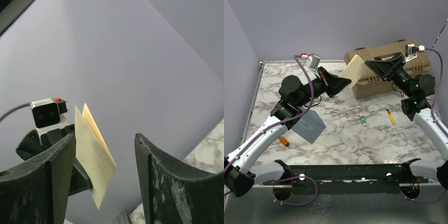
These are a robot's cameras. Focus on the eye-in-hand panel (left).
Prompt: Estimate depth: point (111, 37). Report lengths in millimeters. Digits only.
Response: 780

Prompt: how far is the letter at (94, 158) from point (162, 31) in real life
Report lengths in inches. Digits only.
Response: 30.6

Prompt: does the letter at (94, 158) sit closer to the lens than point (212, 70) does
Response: yep

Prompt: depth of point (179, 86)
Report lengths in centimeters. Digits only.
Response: 83.1

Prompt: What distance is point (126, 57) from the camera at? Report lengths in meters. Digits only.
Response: 0.795

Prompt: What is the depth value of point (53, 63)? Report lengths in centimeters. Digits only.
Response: 76.3

